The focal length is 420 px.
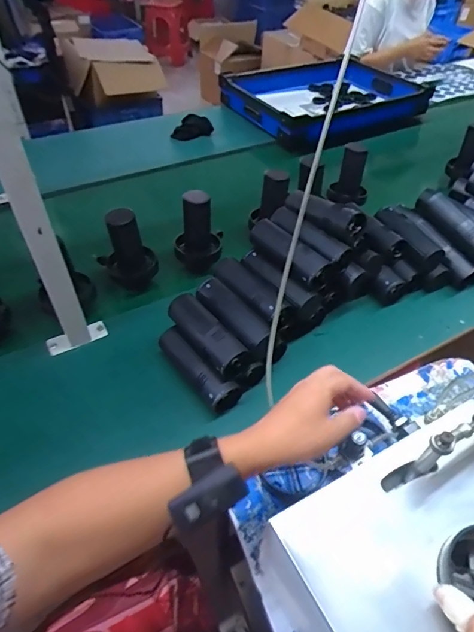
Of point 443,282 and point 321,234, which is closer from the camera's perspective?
point 321,234

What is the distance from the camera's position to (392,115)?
1569mm

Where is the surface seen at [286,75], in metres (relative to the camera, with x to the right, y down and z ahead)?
(0.213, -1.024, 1.800)

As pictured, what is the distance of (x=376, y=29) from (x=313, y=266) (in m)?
1.595

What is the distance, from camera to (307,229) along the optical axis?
73.4 centimetres

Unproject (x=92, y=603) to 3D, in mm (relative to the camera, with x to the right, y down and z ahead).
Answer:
(-211, 421, 618)

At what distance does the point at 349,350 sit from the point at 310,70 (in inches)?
61.48

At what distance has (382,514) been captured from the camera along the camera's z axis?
1.434 feet

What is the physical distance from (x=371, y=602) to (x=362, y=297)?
0.575 meters

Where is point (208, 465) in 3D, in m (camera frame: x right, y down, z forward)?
(-0.028, 0.147, 0.415)

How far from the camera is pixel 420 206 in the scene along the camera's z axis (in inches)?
37.40

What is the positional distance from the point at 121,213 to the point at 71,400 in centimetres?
36.1

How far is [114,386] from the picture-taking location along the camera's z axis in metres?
0.807

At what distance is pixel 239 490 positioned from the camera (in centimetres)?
37.2

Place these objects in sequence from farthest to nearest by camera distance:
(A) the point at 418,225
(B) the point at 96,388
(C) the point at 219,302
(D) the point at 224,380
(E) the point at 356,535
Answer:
1. (A) the point at 418,225
2. (B) the point at 96,388
3. (C) the point at 219,302
4. (D) the point at 224,380
5. (E) the point at 356,535

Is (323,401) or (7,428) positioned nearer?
(323,401)

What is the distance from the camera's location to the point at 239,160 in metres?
1.289

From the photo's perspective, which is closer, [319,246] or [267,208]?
[319,246]

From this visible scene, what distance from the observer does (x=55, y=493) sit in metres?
0.391

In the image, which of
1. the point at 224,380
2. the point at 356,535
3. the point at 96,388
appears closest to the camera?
the point at 356,535

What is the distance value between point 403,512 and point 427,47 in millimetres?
2037

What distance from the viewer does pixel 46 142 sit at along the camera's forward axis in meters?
1.311

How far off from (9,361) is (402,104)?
153.4 cm
